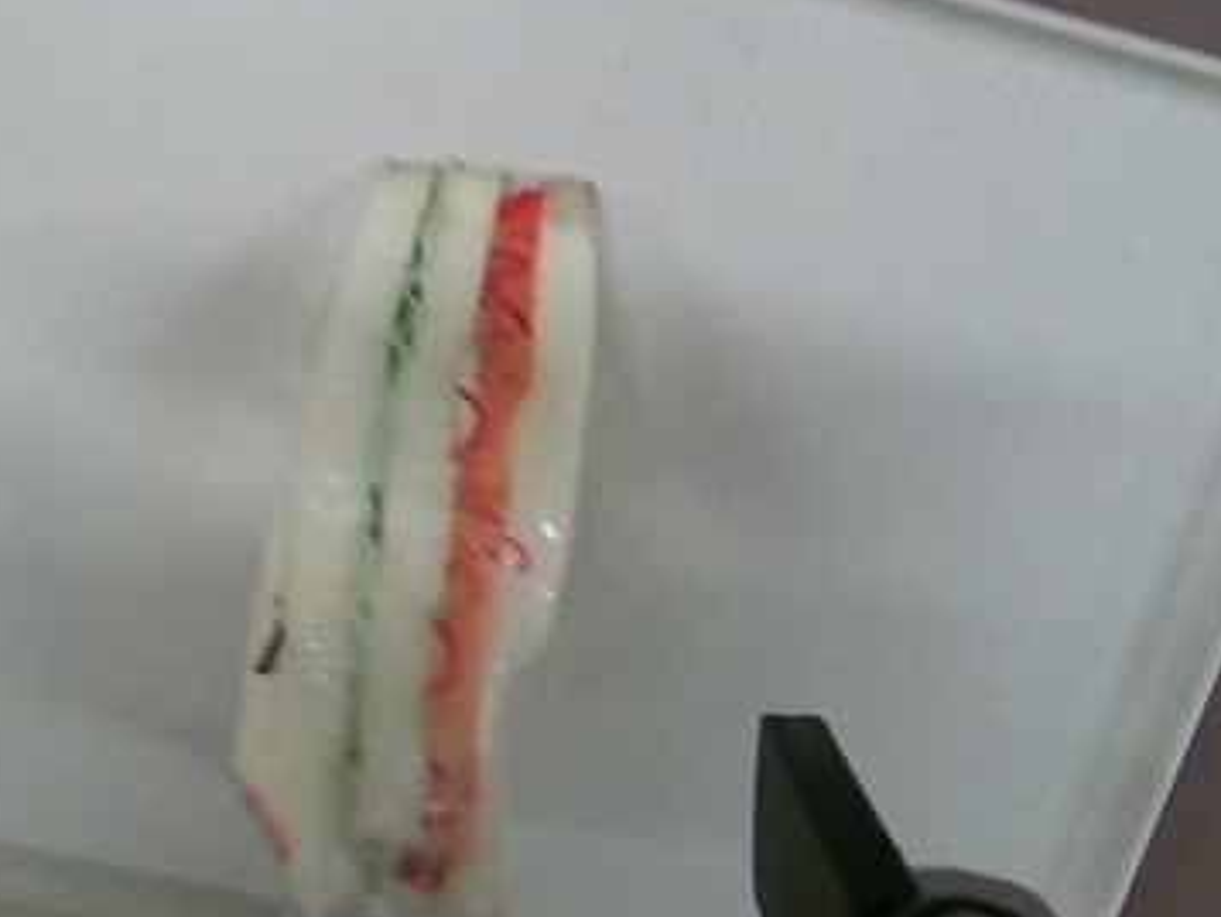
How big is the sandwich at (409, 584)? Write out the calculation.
True size ≈ 15.0 cm
Endpoints: (349, 911), (485, 171)
Size in pixels = sqrt((485 - 349)^2 + (911 - 171)^2) = 752 px
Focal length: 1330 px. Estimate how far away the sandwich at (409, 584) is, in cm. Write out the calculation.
Distance = focal length * true size / size in pixels = 1330 * 15.0 / 752 = 26.5 cm
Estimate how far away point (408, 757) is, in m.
0.244
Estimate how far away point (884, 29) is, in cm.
28.5
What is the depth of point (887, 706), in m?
0.319
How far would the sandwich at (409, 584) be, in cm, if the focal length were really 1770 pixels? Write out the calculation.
Distance = focal length * true size / size in pixels = 1770 * 15.0 / 752 = 35.3 cm
